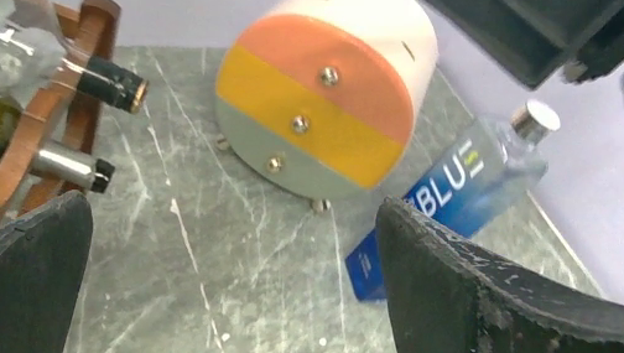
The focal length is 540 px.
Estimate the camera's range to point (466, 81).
108.7 centimeters.
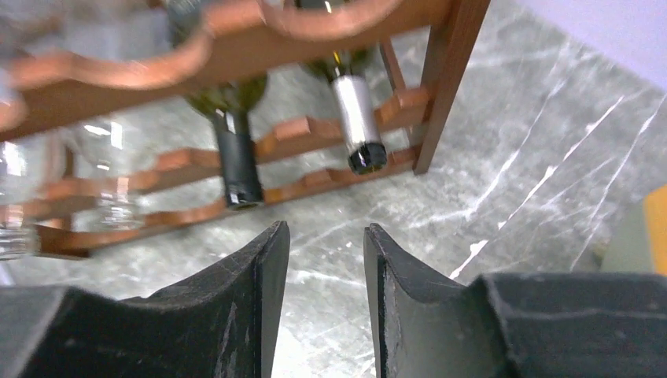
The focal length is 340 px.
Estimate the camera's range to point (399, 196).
38.7 centimeters.
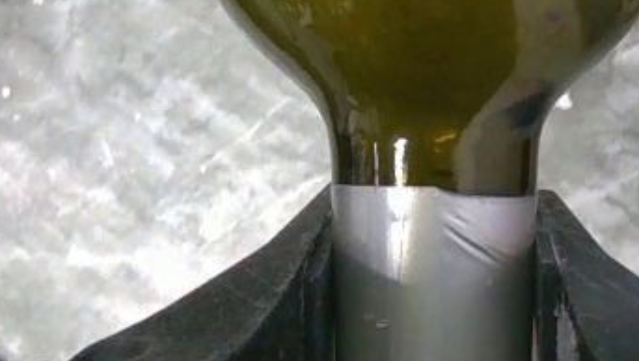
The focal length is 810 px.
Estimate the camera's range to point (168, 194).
31.5 centimeters.
